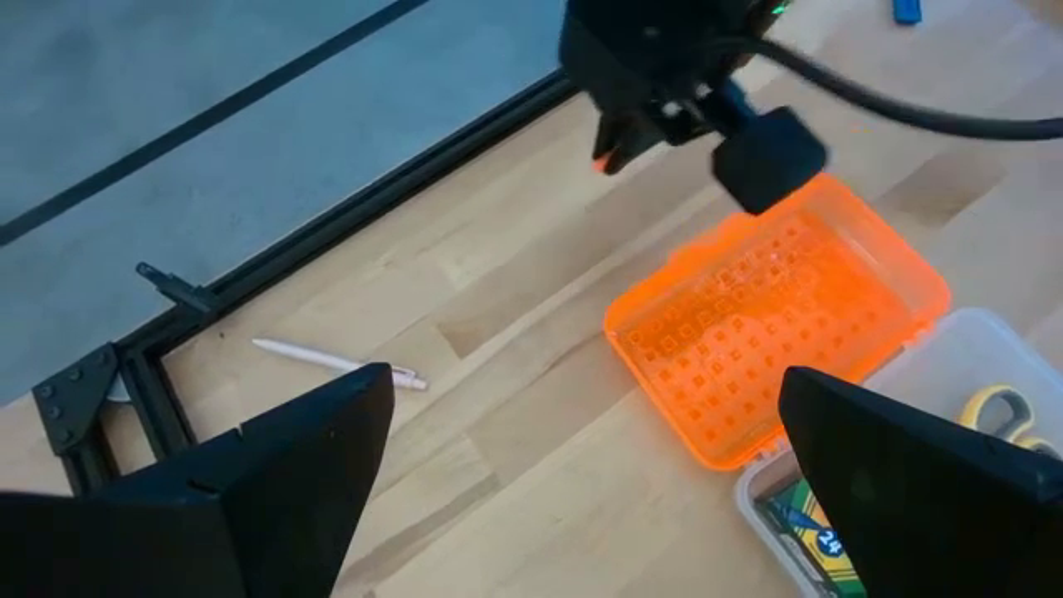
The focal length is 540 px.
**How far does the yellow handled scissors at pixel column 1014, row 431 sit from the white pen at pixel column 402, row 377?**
41.6 centimetres

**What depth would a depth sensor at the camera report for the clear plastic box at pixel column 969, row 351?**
36.3 centimetres

